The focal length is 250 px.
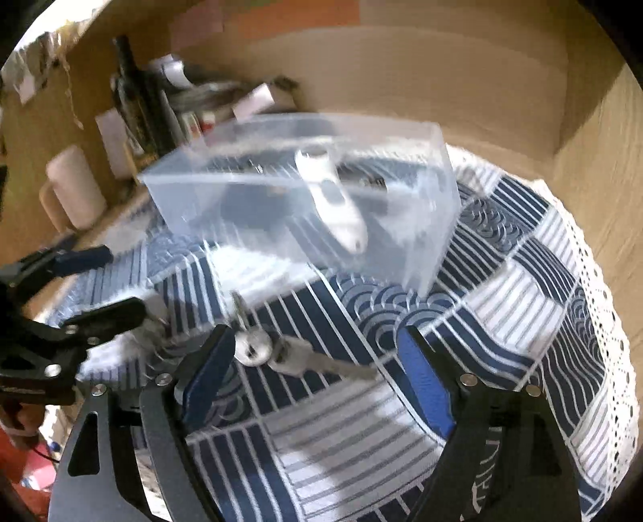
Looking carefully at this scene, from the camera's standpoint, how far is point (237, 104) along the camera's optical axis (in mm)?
300

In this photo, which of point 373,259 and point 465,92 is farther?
point 465,92

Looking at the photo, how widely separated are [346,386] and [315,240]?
3.59 inches

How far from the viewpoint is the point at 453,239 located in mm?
191

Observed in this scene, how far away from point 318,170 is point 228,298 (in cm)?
14.3

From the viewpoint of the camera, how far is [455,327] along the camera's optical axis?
0.451 ft

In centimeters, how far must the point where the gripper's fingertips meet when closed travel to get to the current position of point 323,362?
1.8

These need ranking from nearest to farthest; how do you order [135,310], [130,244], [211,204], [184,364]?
[184,364], [135,310], [211,204], [130,244]

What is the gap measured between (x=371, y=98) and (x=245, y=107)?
0.184 m

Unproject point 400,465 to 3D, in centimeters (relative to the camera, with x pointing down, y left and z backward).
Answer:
(9.7, -4.1, -8.8)

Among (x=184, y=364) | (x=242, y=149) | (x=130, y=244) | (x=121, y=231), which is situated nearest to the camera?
(x=184, y=364)

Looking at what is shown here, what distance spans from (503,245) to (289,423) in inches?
8.60

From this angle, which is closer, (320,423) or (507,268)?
(320,423)

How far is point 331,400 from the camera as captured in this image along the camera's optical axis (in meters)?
0.117

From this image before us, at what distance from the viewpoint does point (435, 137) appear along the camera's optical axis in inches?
7.18

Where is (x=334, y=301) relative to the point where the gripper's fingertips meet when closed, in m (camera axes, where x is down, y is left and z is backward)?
(-0.014, -0.011, -0.031)

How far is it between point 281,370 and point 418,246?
0.337 feet

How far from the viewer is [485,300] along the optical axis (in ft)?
0.479

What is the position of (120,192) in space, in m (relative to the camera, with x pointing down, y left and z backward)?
(-0.147, 0.382, -0.359)

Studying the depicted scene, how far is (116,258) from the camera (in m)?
0.212

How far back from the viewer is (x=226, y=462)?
94 millimetres

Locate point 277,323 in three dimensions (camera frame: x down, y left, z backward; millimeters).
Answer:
(35, 24, -153)

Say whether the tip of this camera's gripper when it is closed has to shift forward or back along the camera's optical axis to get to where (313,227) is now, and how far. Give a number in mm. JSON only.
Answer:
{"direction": "forward", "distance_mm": 22}

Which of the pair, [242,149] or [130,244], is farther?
[242,149]

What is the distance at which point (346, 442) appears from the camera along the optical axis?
0.101 metres

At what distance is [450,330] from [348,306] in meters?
0.068

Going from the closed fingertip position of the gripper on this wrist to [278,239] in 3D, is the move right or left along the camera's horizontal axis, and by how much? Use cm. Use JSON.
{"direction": "left", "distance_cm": 2.7}
